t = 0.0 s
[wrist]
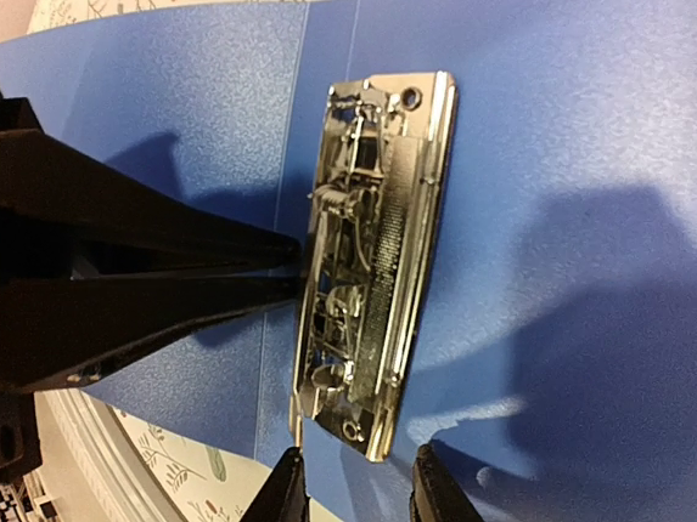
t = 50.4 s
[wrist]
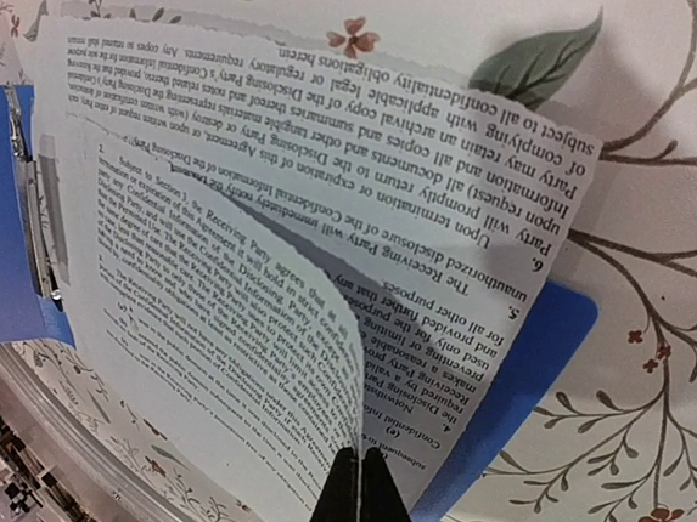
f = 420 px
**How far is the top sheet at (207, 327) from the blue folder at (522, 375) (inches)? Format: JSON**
{"result_in": 4.0}

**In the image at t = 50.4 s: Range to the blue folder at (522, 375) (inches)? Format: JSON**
{"result_in": 3.9}

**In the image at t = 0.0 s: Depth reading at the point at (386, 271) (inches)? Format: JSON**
{"result_in": 3.8}

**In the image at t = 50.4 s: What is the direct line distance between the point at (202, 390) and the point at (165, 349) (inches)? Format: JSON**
{"result_in": 0.9}

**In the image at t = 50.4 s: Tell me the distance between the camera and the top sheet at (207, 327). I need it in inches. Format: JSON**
{"result_in": 5.5}

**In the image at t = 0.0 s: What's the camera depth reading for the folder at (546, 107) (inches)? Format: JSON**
{"result_in": 3.0}

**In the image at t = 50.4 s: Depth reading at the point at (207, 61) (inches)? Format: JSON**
{"result_in": 3.8}

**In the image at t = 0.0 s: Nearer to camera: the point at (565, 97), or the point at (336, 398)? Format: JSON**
{"result": "point at (565, 97)"}

